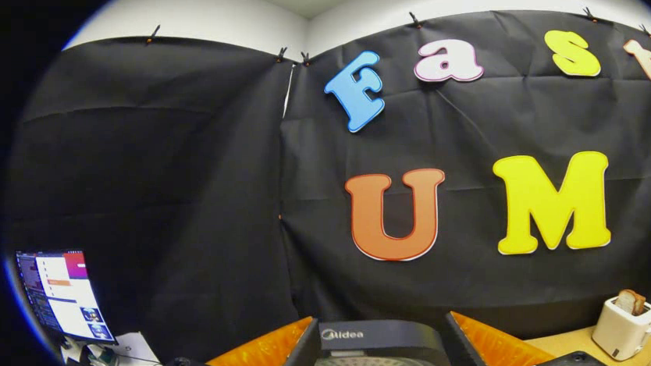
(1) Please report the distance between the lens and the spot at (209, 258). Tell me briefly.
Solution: 0.748 meters, roughly.
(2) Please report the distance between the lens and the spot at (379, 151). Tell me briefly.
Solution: 0.744 meters, roughly.
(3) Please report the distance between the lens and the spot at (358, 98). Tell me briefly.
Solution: 0.805 meters, roughly.
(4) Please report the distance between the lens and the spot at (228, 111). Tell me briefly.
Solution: 0.850 meters, roughly.
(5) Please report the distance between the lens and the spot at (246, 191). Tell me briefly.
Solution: 0.868 meters, roughly.
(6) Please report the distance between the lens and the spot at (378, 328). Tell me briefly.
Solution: 0.168 meters, roughly.
